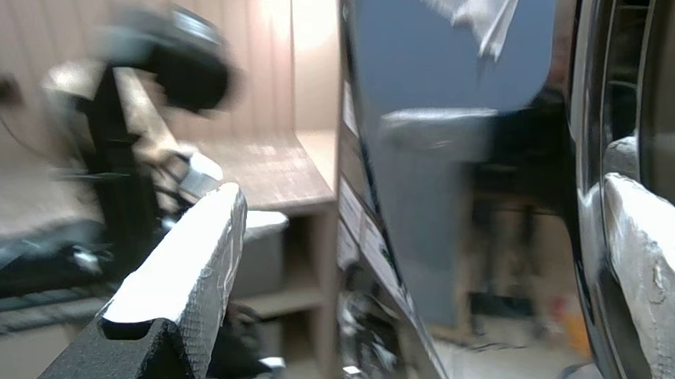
[INFO] point column 295, row 375 z distance from camera: 1.74 metres
[INFO] point column 253, row 147 / point column 293, row 181 distance: 0.29 metres
[INFO] camera depth of point column 294, row 133: 1.62 metres
[INFO] distance point column 260, row 174 to point column 313, row 233: 0.29 metres
